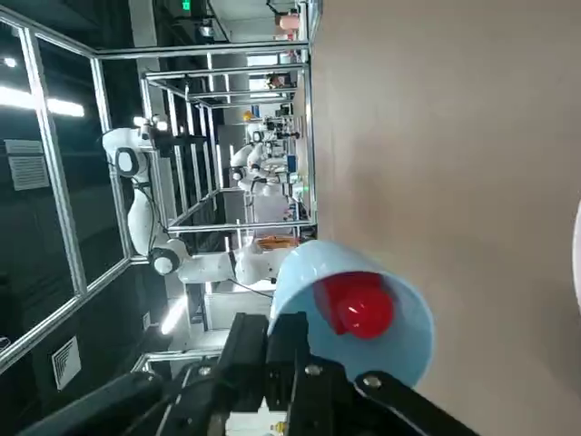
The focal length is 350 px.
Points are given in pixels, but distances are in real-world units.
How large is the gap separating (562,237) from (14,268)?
12.376 ft

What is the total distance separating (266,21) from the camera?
612.8cm

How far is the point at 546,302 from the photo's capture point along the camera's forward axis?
24.5 centimetres

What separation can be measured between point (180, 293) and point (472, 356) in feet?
19.344

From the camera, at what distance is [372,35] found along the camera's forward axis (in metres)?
0.654

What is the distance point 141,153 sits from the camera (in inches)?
51.64

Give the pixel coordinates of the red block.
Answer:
[356,304]

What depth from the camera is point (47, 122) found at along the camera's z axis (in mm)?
1462

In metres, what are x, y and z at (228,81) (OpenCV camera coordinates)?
(-1.128, -2.437, 6.072)

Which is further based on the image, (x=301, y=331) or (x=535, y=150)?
(x=535, y=150)

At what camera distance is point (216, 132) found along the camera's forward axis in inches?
238.59

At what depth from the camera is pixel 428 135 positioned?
0.431 meters

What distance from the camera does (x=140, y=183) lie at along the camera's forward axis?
1.383m

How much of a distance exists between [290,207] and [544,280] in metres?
5.058

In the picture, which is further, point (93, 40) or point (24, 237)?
point (93, 40)

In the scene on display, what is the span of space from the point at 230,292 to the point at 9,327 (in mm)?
3556

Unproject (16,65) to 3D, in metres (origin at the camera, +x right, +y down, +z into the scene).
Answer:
(-2.409, -1.359, 3.039)

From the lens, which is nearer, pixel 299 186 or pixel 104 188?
pixel 299 186
